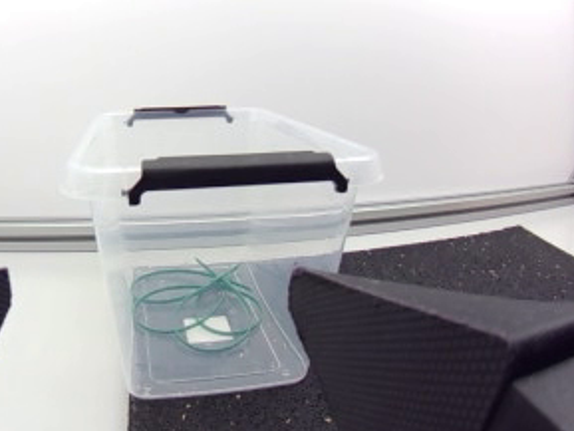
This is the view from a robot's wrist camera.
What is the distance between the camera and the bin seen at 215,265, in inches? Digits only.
10.5
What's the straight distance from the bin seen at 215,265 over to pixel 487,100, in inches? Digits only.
26.8
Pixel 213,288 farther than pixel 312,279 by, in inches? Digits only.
6.7
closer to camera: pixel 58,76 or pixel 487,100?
pixel 58,76
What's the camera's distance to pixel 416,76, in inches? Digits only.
27.2
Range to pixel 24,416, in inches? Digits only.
10.4
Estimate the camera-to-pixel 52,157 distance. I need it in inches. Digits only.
21.8
